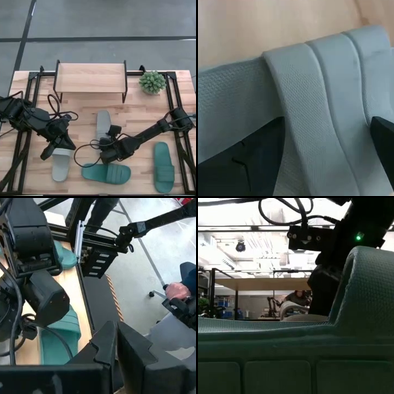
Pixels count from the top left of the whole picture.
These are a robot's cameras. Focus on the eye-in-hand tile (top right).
To aim the arm at the ribbed strap at column 322, row 88, jog it 7 mm to the left and 24 mm up.
Measured from the camera, the ribbed strap at column 322, row 88 is 97 mm away.
